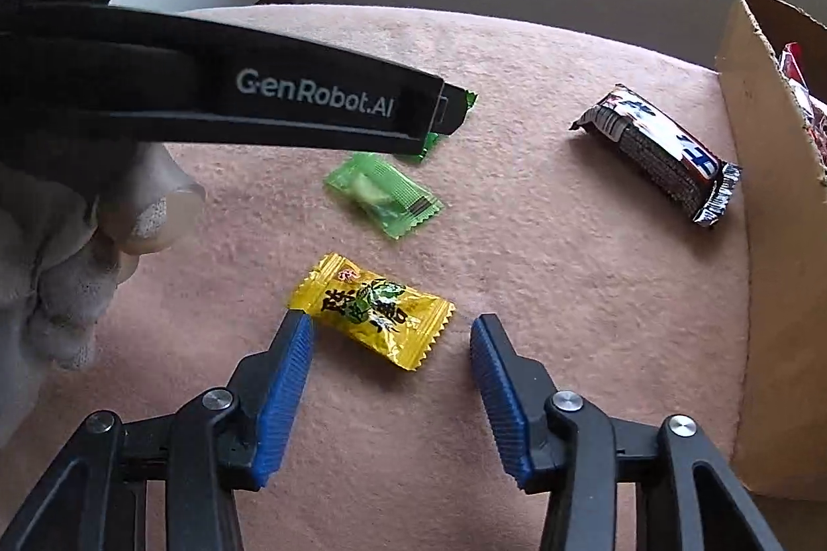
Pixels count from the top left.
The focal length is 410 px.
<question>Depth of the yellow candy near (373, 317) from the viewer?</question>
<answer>12.4 cm</answer>
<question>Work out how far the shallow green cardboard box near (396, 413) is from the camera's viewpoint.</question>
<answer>not in frame</answer>
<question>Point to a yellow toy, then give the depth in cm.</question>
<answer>not in the image</answer>
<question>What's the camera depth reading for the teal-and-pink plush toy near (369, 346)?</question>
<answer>no teal-and-pink plush toy in view</answer>
